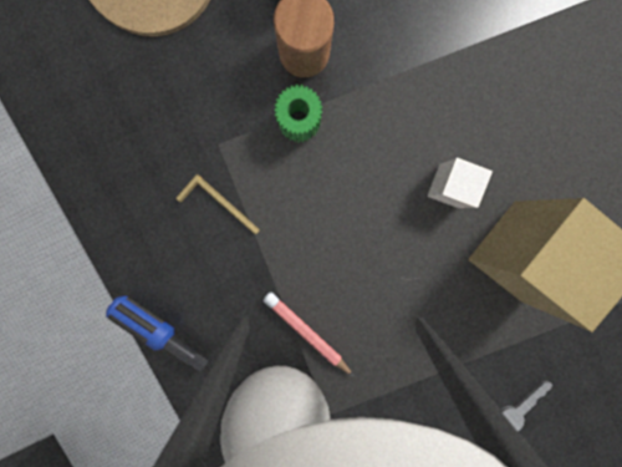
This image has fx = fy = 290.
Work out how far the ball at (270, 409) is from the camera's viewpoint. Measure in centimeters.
Around 16.0 cm.
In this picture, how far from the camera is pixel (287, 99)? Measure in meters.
Roughly 0.179 m.
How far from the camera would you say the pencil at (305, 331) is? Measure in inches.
About 8.1 in.
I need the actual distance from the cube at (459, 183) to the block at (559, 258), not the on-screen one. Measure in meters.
Around 0.066 m.
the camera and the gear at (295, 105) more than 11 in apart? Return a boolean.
False
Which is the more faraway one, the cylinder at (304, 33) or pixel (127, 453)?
Pixel (127, 453), I'd say.
